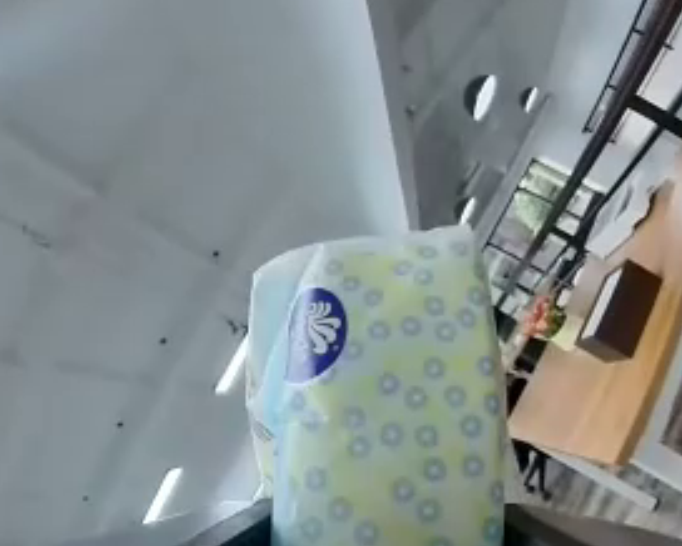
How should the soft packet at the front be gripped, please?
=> Gently, without squeezing it hard.
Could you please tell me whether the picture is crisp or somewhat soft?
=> The picture is somewhat soft, with little fine detail visible.
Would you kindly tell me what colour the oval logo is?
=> The oval logo is dark blue with a white design.
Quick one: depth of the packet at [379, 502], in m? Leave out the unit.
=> 0.07
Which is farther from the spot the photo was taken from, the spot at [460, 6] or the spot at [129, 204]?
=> spot at [460, 6]
